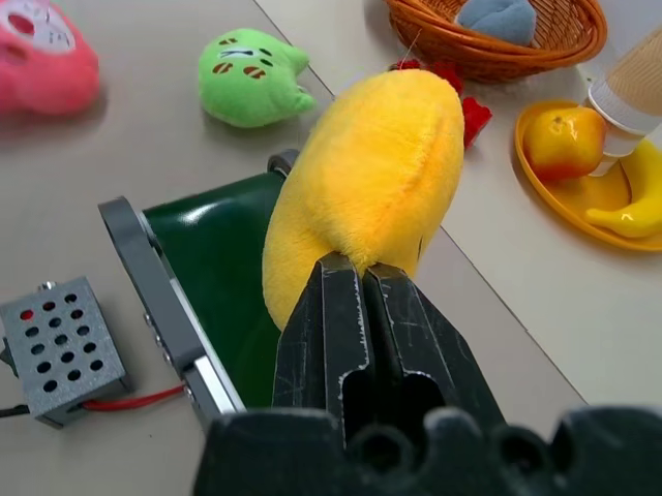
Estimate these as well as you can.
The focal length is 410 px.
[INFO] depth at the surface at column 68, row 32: 28.6 cm
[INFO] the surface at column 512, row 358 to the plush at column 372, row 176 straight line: 23.6 cm
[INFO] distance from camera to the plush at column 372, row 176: 10.3 cm
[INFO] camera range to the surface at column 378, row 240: 10.0 cm
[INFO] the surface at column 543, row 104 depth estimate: 42.9 cm
